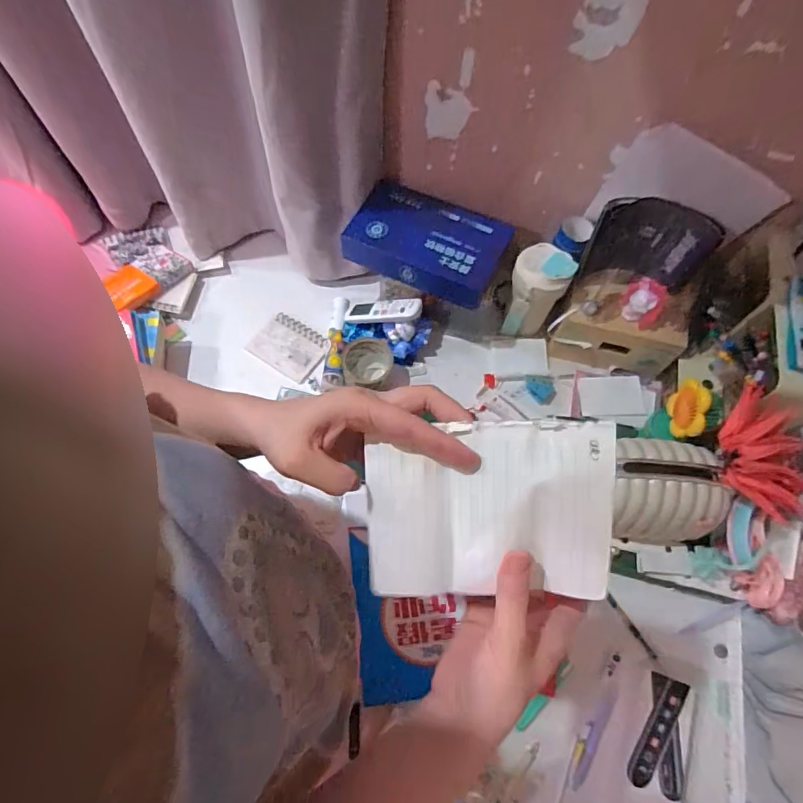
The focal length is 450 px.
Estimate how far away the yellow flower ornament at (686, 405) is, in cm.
62.0
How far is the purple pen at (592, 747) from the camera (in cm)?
60.0
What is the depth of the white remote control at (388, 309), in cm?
77.8
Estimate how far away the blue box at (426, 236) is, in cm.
73.1
